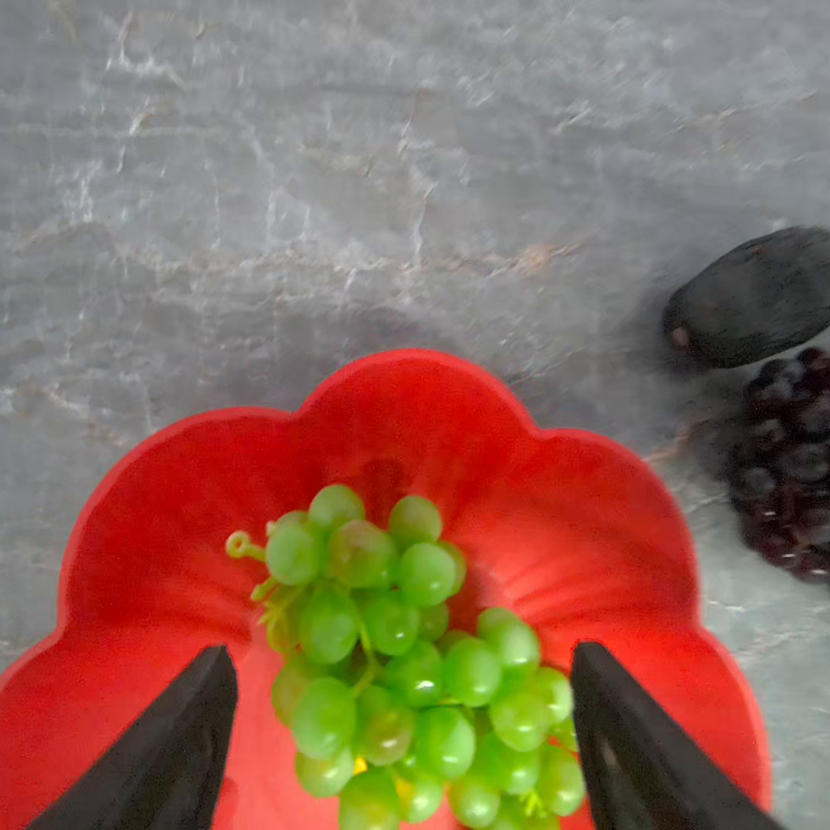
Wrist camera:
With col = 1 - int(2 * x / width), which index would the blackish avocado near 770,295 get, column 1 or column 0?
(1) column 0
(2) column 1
(1) column 0
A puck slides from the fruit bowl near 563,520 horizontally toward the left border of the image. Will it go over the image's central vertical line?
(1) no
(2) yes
(2) yes
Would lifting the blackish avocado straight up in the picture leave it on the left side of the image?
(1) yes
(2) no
(2) no
